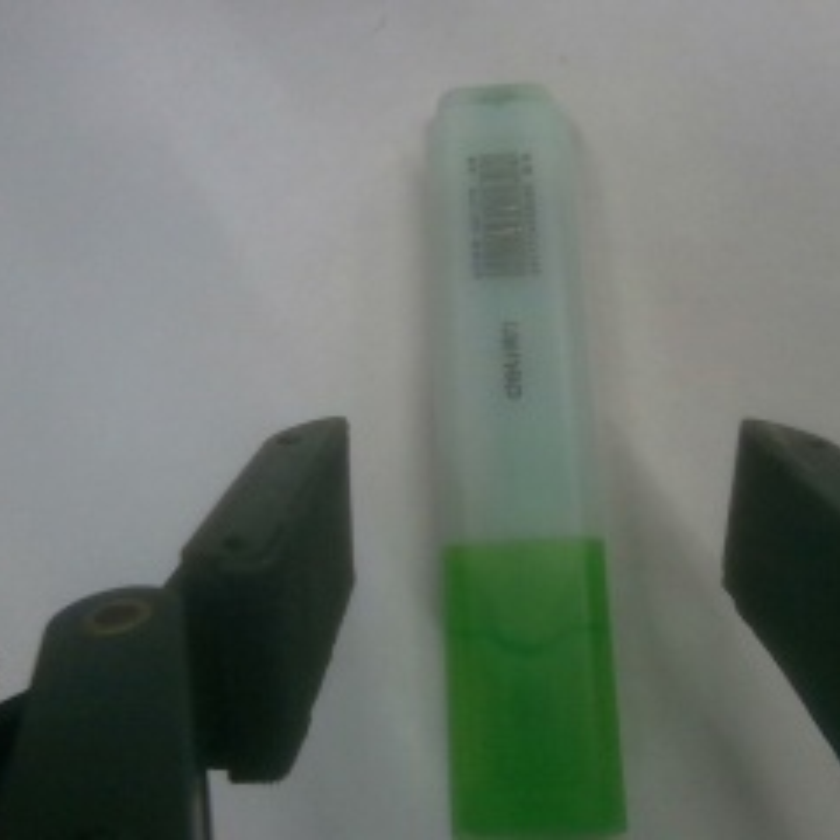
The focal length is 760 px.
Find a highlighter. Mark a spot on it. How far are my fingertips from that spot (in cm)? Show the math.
Where the fingertips would meet: pixel (531, 464), depth ≈ 11.2 cm
Highlighter: pixel (519, 456), depth ≈ 11.3 cm
Forward = object depth − fingertip depth = 11.3 − 11.2 = 0.1 cm
Right of the fingertips ≈ -0.2 cm
Down from the fingertips ≈ -0.1 cm
Distance = √(forward² + right² + down²) = √(0.1² + (-0.2)² + (-0.1)²) = 0.2 cm
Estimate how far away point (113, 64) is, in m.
0.154
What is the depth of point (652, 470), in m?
0.127
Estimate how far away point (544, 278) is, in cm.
12.0
